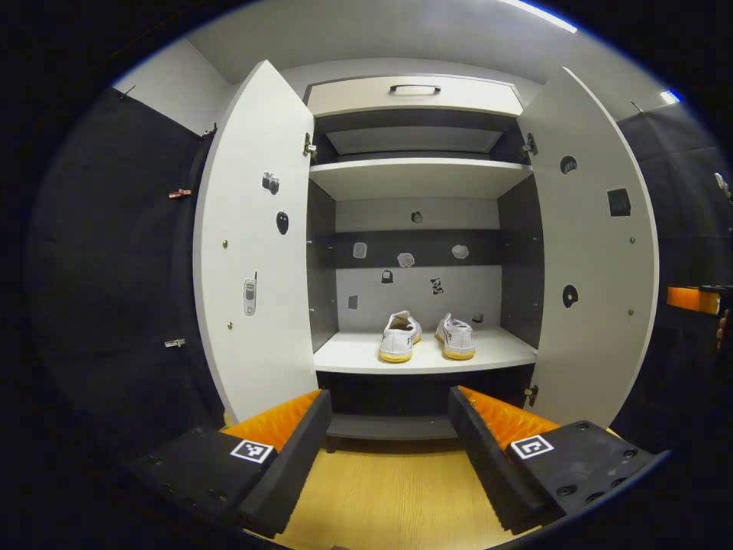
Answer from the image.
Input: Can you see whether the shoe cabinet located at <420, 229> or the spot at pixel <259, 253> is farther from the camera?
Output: shoe cabinet located at <420, 229>
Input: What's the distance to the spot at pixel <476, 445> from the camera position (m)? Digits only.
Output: 0.077
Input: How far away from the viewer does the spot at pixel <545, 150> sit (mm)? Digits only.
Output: 295
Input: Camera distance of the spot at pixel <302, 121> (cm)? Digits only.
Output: 38.2
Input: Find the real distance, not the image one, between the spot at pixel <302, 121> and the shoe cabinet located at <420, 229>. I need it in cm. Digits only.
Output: 44.7
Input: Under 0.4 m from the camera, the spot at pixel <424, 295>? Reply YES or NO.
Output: NO
